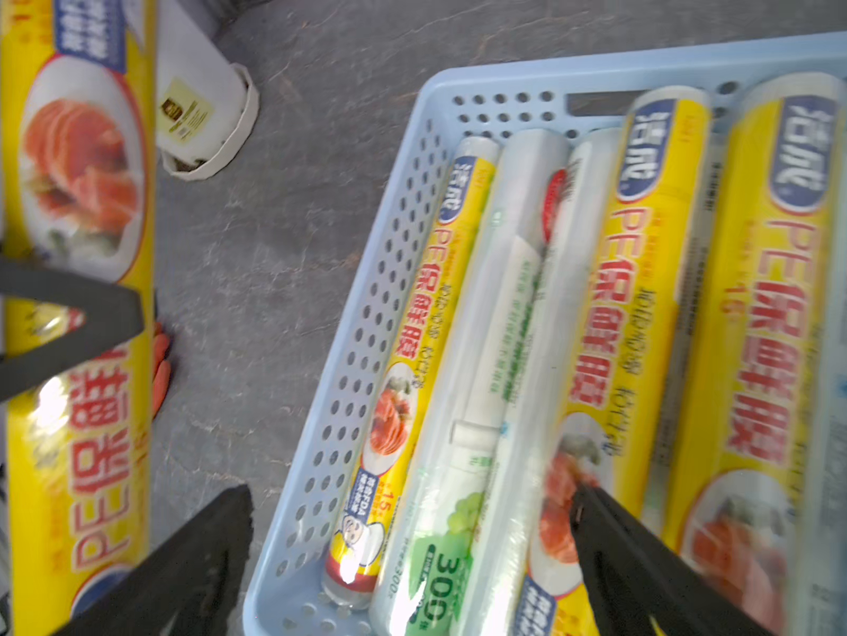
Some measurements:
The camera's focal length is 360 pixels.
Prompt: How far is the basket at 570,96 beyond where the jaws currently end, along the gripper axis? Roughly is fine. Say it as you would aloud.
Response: eight inches

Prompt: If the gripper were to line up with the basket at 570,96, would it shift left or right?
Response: right

